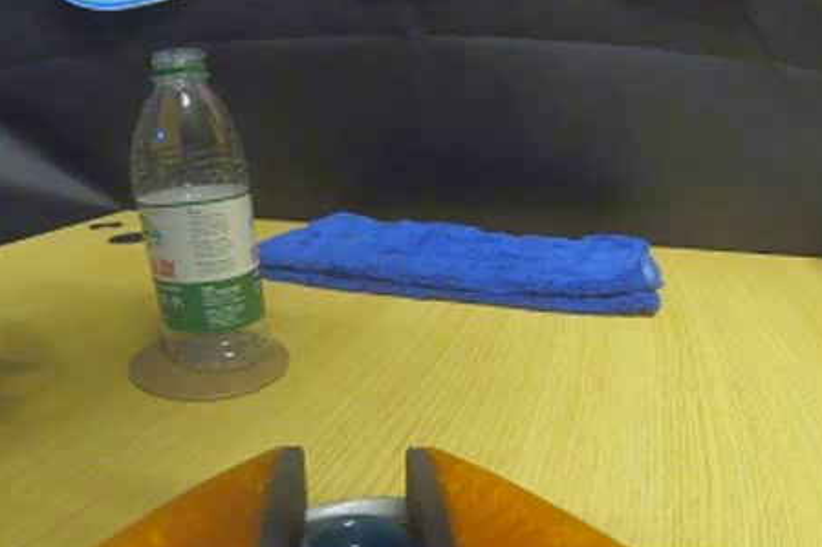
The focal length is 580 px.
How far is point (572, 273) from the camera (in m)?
0.465
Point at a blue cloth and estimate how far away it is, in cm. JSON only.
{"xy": [425, 260], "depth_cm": 51.6}
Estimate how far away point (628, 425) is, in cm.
28.0
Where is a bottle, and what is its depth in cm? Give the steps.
Pixel: (189, 169)
Edges: (139, 216), (252, 203)
Size in the image = √((252 − 139)² + (216 − 203)²) = 114 px
Actual size ≈ 6.8 cm
Distance = focal length × actual size / size in the image = 580 × 6.8 / 114 = 34.6 cm
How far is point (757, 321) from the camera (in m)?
0.383
